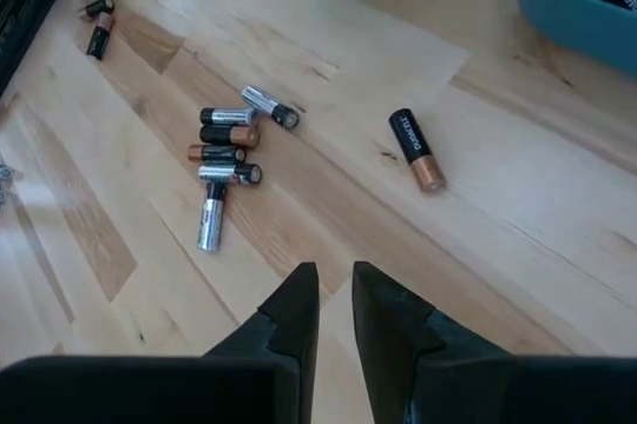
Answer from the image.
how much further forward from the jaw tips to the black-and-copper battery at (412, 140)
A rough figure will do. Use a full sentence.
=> Moving straight along its axis, the tool tip reaches the level of the black-and-copper battery at (412, 140) after 11cm.
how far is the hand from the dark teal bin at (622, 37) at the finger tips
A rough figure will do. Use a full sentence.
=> The separation between the fingertips and the dark teal bin at (622, 37) measures 15cm.
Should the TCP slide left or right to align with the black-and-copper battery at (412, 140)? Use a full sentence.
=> The black-and-copper battery at (412, 140) is positioned to the gripper's right.
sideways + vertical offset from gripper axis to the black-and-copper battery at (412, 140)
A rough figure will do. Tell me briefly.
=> Move 5cm right and 2cm up.
